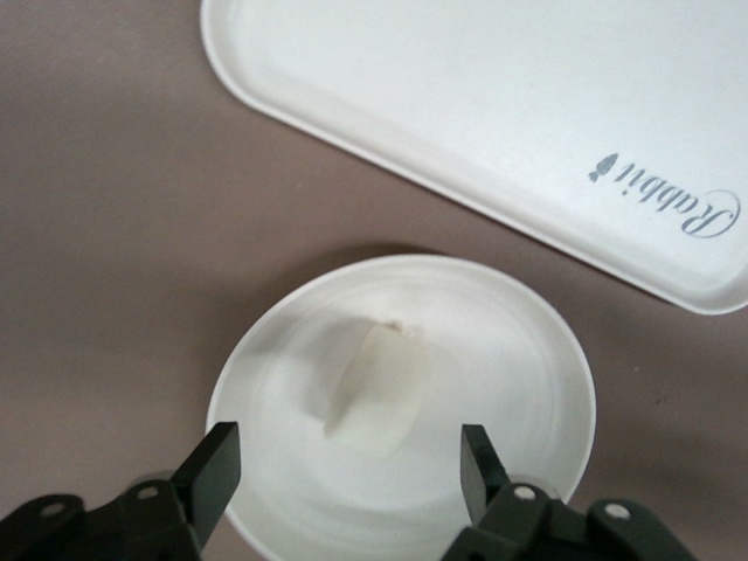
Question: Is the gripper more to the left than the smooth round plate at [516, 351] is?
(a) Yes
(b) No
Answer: a

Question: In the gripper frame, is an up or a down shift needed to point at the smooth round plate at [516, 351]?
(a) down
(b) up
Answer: b

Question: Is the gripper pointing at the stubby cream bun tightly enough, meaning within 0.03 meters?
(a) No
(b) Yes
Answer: b

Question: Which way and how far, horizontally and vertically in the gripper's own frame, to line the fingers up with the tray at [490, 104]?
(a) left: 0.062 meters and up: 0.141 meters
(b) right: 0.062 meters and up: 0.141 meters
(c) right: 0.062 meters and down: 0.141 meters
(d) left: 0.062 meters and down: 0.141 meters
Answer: b

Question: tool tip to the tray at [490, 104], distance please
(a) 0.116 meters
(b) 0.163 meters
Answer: b

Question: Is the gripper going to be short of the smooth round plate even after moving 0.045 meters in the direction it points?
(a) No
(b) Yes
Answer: b

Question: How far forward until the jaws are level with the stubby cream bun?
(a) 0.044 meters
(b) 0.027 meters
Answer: a

